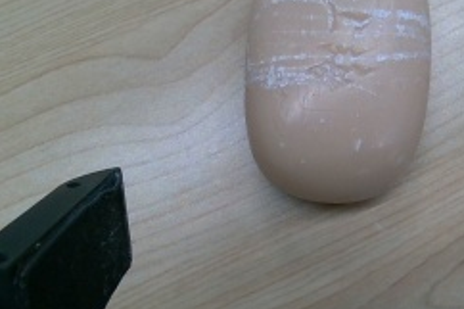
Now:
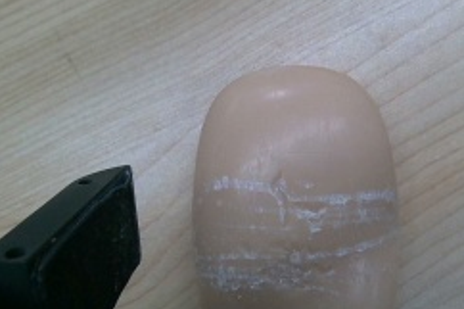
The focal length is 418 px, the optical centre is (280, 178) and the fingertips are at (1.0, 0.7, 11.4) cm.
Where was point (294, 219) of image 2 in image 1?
[340, 25]
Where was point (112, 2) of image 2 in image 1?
out of view
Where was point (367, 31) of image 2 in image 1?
out of view
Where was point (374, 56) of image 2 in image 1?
out of view
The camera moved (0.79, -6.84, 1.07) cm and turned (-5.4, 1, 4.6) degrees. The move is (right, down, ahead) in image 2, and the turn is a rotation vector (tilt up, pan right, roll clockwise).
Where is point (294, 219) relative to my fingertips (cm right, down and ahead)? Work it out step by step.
Same point in image 1: (340, 25)
Lens distortion: small
Corrected for the turn = (340, 25) rotated by (5.4, -1, -4.6) degrees = (320, -25)
Shift in y = -25 - 219 = -244 px
Pixels from centre = -25 - 178 = -203 px
Depth = (focal length · move down - pixels from centre · move ahead) / shift = (418 · (-6.84) - (-203) · 1.07) / (-244) = (-2859.12 - (-217.21)) / (-244) = -2641.91 / (-244) = 10.8 cm
Right of the camera = (x - centre x) · depth / focal length = (294 - 280) · 10.8 / 418 = 0.4 cm
Down from the camera = (y - centre y) · depth / focal length = (219 - 178) · 10.8 / 418 = 1.1 cm
Offset = (right, down, depth) - fingertips = (0.4, 1.1, 10.8) - (1.0, 0.7, 11.4) = (-0.6, 0.4, -0.6) cm
If I closed now, would that point be between the fingertips? yes
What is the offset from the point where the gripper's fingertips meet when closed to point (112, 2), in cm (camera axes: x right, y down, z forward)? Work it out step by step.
Same point in image 1: out of view, so can't triangulate
Estimated depth ≈ 13.7 cm
Right of the camera = (x - centre x) · depth / focal length = (112 - 280) · 13.7 / 418 = -5.5 cm
Down from the camera = (y - centre y) · depth / focal length = (2 - 178) · 13.7 / 418 = -5.8 cm
Offset = (right, down, depth) - fingertips = (-5.5, -5.8, 13.7) - (1.0, 0.7, 11.4) = (-6.5, -6.5, 2.3) cm
If I closed now, would that point be between the fingertips? no
